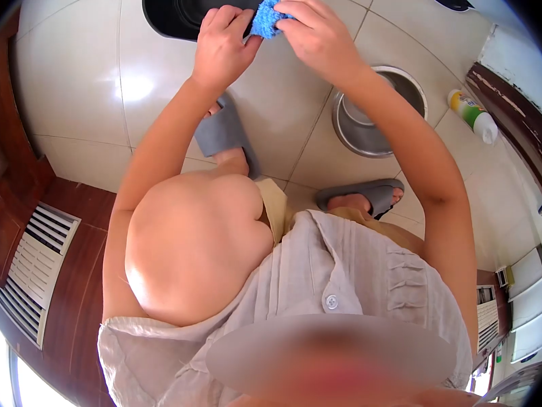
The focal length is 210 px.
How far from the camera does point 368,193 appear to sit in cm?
53.6

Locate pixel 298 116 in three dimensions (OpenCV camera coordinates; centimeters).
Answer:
(6.4, -20.0, 44.5)

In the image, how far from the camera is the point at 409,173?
240 mm

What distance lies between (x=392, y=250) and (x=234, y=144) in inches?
14.73

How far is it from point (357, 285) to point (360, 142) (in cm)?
30.0

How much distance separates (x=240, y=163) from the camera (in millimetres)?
446

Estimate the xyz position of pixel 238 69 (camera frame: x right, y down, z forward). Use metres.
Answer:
(-0.042, -0.182, 0.238)

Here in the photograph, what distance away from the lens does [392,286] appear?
169 mm

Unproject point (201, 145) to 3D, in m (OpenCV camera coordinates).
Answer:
(-0.155, -0.131, 0.438)

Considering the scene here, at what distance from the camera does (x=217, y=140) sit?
1.393ft

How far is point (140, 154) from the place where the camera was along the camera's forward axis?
230 mm

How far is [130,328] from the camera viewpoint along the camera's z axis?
112 mm

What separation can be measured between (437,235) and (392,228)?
0.407 ft

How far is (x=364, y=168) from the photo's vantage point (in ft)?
1.764

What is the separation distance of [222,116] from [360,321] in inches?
16.73

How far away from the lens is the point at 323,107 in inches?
16.41
